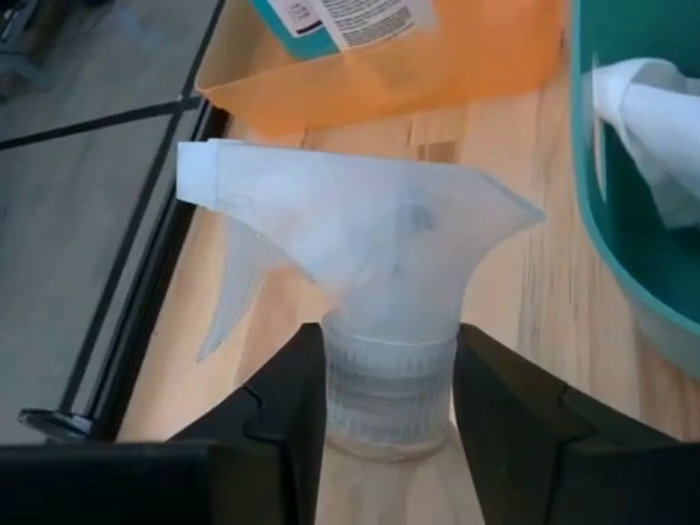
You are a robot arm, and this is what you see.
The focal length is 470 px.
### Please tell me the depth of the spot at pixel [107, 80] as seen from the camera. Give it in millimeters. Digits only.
2656

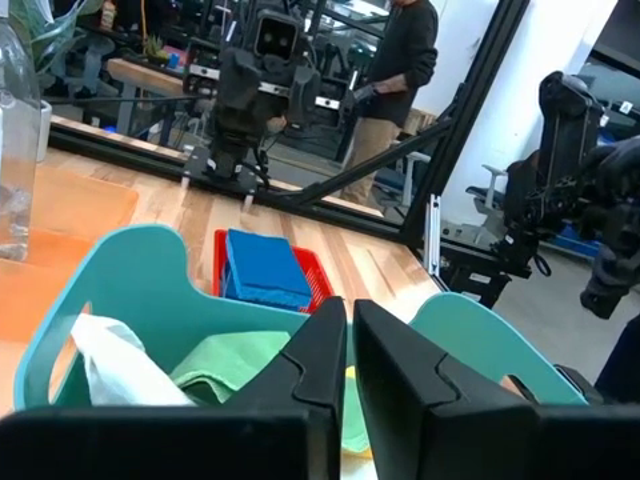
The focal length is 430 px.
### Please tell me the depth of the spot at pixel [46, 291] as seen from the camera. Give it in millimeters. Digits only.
289

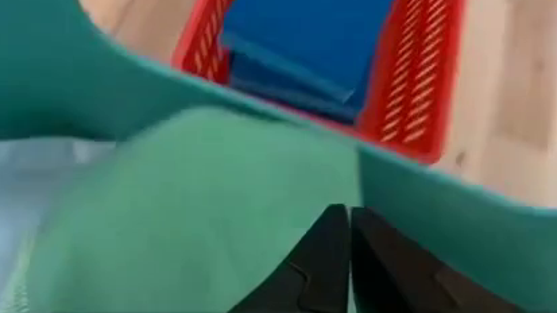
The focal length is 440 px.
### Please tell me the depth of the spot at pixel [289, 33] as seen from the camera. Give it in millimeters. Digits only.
186

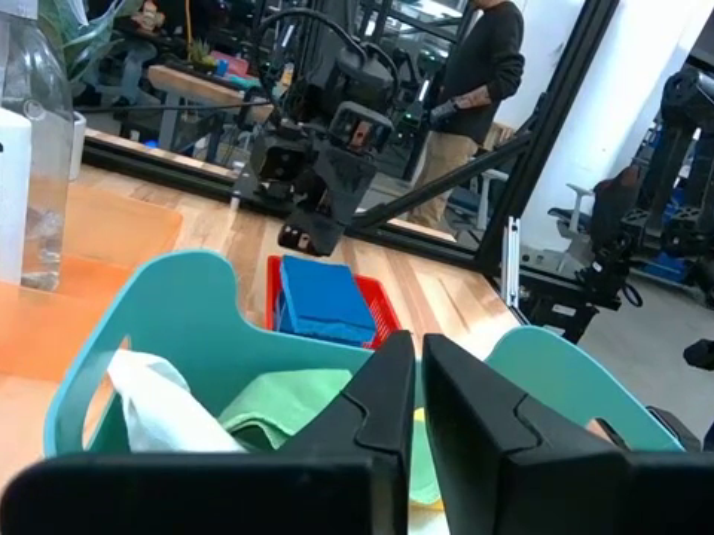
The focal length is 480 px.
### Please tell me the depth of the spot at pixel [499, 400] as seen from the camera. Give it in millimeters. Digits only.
70

